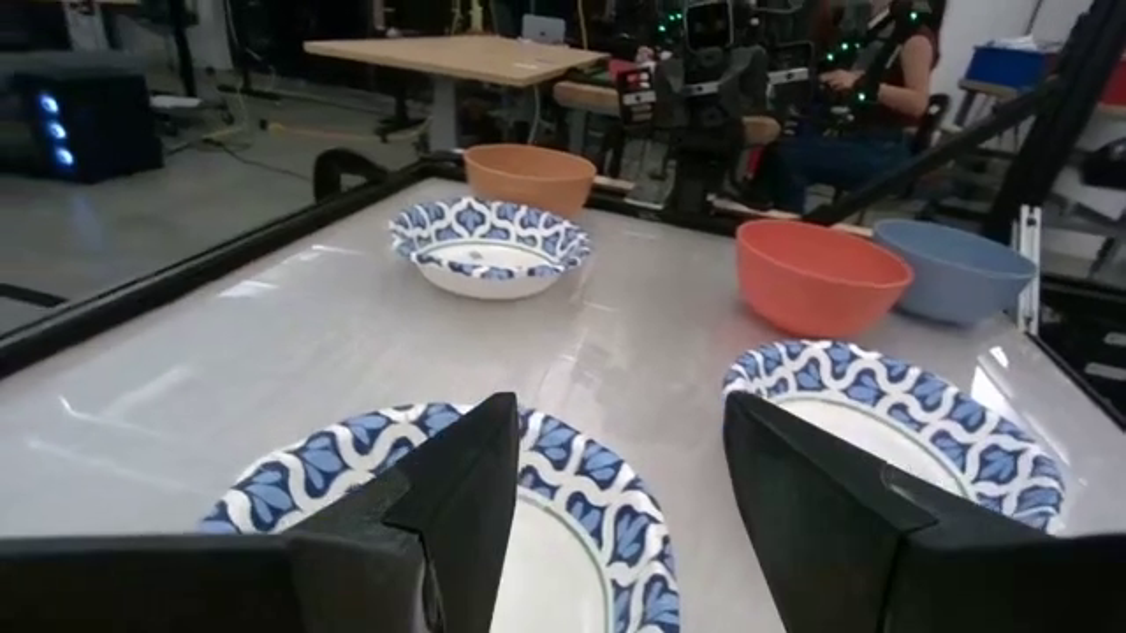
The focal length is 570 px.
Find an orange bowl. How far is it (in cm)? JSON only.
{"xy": [822, 280], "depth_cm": 49.0}
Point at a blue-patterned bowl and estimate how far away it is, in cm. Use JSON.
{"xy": [979, 451], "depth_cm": 39.4}
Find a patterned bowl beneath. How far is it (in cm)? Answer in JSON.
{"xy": [495, 248], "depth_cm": 64.9}
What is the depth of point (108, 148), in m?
3.116
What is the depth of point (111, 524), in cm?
25.7
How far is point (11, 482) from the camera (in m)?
0.268
